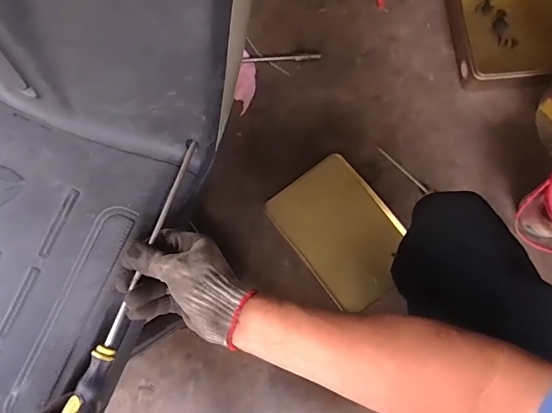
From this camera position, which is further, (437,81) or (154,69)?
(437,81)

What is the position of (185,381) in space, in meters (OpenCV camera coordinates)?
(-0.184, 0.359, 0.770)

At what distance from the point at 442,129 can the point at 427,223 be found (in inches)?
17.84

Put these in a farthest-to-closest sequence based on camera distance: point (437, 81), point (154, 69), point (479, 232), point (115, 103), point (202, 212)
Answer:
point (437, 81)
point (202, 212)
point (479, 232)
point (115, 103)
point (154, 69)

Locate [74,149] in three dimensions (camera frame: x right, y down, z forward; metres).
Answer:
(-0.219, -0.060, 0.429)

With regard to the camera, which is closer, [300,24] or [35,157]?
[35,157]

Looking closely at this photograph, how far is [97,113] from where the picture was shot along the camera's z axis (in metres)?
0.409

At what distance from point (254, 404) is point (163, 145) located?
1.919 feet

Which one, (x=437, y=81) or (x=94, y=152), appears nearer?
(x=94, y=152)

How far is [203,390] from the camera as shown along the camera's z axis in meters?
0.764

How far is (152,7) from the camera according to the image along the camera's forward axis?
0.303 meters

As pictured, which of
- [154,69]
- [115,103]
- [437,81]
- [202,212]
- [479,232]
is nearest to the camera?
[154,69]

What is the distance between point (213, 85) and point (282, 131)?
1.815ft

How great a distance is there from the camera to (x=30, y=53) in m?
0.350

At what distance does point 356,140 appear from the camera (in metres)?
0.896

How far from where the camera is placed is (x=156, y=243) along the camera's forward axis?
391mm

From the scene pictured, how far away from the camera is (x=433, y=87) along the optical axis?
0.940 metres

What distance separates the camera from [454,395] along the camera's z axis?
0.998ft

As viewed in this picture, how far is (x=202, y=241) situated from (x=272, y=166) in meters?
0.527

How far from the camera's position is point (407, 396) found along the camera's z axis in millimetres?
321

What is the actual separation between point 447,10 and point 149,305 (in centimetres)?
97.7

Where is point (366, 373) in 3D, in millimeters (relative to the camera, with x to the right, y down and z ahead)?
(78, 144, 327)

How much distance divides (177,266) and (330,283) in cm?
51.9
